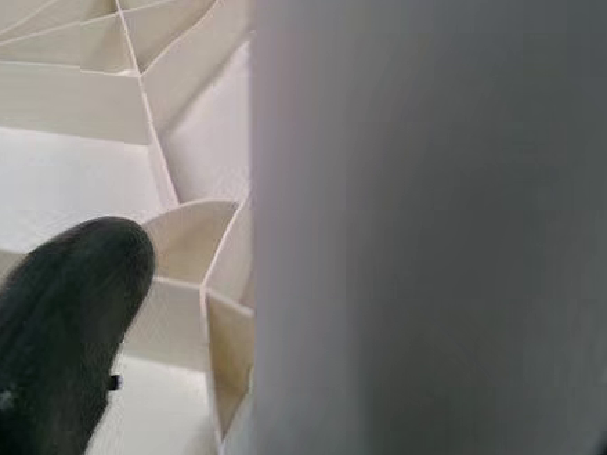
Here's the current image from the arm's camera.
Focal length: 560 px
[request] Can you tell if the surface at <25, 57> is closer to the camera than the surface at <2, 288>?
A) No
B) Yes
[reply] A)
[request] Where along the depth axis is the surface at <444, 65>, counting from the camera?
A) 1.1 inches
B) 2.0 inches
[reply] B)
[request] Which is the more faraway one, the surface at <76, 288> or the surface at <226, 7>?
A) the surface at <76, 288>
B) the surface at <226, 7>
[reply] B)
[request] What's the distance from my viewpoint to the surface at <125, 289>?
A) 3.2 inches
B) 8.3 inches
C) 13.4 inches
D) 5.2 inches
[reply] A)
